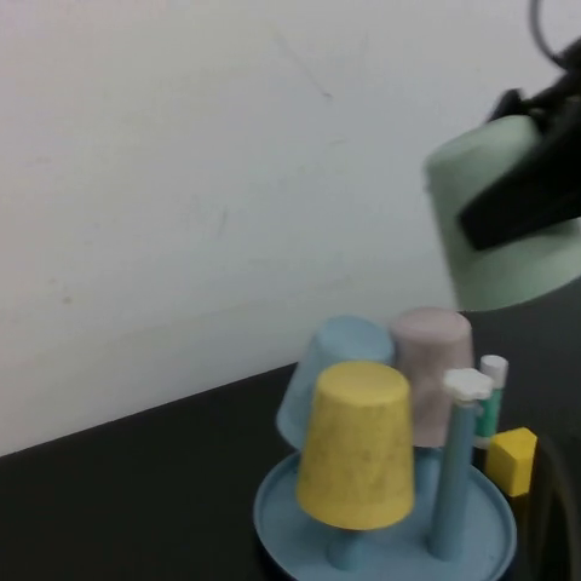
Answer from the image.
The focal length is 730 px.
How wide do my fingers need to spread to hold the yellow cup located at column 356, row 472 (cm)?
7.2 cm
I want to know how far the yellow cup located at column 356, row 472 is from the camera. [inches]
18.3 in
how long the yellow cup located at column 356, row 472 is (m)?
0.107 m
